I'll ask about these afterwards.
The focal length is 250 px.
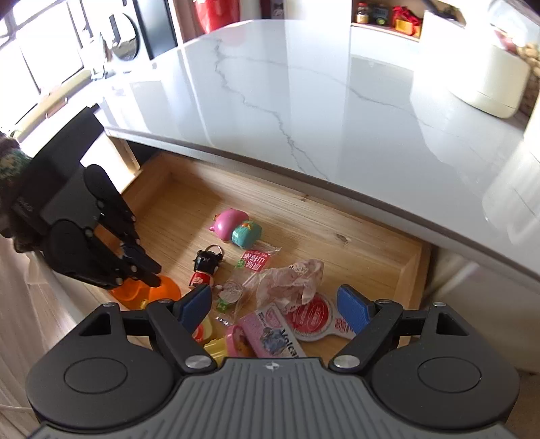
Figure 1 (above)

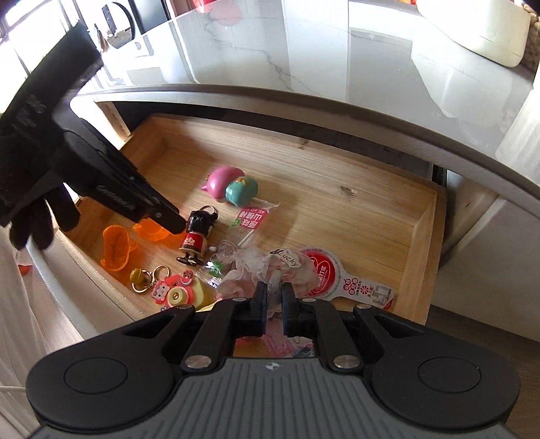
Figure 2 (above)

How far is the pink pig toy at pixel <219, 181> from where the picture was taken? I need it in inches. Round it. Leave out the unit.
12
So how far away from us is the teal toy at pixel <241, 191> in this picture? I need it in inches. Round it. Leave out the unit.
12
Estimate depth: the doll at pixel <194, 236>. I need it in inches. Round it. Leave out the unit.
11
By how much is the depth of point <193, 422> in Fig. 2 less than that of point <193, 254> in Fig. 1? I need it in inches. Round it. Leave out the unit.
12
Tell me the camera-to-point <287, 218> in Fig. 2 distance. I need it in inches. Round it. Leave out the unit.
12
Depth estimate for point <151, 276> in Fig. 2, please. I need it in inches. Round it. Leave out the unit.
11
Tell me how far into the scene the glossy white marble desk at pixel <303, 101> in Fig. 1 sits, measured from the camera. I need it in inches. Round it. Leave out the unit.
8
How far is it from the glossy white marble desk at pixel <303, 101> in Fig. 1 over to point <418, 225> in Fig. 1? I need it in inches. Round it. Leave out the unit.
6
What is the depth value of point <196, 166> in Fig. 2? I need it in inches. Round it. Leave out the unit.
14
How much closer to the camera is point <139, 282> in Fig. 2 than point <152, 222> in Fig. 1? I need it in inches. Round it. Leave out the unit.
4
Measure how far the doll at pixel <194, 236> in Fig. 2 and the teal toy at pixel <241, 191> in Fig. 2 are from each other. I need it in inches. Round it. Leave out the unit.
3
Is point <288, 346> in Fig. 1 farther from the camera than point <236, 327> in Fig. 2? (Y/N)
Y
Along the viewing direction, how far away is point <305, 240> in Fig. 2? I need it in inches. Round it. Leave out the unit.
11
